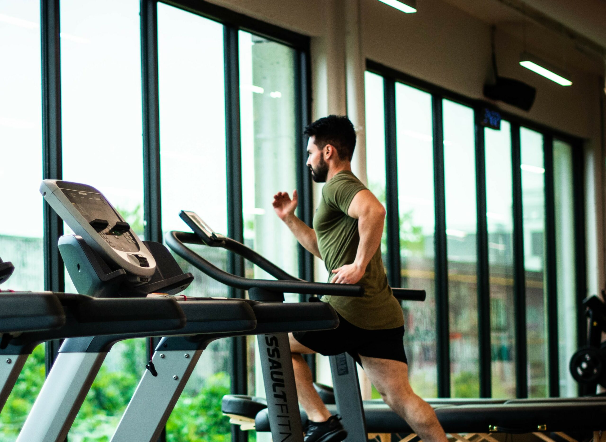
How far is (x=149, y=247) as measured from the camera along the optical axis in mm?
3837

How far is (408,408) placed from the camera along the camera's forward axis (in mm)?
4738

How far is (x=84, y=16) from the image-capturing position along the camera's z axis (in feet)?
22.0

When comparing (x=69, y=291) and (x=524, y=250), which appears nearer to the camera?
(x=69, y=291)

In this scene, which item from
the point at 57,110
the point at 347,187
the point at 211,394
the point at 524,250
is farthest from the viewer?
the point at 524,250

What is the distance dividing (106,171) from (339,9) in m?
2.90

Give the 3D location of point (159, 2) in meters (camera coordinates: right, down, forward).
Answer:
(-0.75, -1.15, 7.38)

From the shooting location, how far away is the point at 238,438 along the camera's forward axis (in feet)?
26.1

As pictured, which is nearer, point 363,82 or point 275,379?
point 275,379

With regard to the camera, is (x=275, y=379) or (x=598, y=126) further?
(x=598, y=126)

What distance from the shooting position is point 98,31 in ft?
22.3

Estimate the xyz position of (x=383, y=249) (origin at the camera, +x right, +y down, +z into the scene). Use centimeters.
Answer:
(57, 21, 1006)

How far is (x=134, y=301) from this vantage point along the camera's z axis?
2.24 meters

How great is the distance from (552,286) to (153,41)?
7.61m

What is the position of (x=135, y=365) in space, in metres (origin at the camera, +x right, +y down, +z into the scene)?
(-0.82, 0.71, 6.88)

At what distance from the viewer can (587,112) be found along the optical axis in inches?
586

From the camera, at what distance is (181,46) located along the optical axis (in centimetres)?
760

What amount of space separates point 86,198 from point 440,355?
770cm

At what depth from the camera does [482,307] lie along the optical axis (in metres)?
11.7

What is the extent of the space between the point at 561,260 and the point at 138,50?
322 inches

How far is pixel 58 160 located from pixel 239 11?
2098 mm

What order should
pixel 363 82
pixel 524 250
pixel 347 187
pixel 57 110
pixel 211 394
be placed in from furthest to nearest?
pixel 524 250
pixel 363 82
pixel 211 394
pixel 57 110
pixel 347 187

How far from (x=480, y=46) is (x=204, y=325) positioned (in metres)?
9.51
